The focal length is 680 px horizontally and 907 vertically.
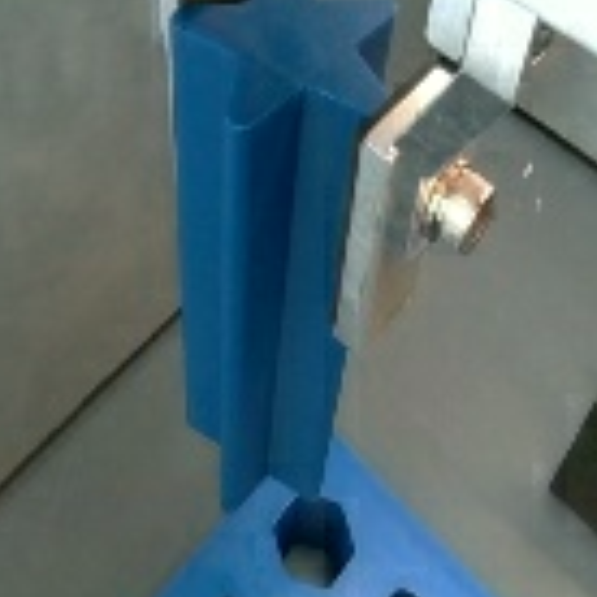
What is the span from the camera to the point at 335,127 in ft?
0.395

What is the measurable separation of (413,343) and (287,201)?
1.229 feet

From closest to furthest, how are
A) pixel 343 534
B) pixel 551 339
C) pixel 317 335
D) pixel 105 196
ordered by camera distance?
pixel 317 335, pixel 343 534, pixel 105 196, pixel 551 339

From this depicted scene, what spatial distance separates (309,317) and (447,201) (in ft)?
0.128

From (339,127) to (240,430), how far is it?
61mm

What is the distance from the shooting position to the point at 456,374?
0.483 metres

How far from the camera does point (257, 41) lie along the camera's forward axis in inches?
4.96

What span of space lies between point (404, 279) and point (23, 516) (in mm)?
351

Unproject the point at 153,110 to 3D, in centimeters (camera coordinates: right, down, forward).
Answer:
(-10.2, -9.9, 47.6)

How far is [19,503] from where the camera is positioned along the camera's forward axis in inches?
16.11

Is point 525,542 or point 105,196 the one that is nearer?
point 525,542

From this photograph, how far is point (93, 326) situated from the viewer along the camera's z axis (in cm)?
44.9

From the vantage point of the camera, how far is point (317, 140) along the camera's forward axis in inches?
4.85

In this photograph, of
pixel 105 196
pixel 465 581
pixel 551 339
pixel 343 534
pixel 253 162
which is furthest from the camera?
pixel 551 339

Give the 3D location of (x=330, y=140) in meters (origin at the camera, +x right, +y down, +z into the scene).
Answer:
(0.005, -0.021, 0.122)

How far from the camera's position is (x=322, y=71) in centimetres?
12.3

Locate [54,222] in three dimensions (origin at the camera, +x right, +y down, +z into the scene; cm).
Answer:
(-15.9, -3.7, 43.3)

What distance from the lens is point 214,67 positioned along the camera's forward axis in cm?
12.6

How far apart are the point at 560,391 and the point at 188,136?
40.6 cm

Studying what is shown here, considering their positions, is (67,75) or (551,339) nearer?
(67,75)

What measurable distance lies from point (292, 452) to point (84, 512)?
0.934 ft

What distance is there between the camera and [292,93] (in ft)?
0.390

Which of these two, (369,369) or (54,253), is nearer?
(54,253)
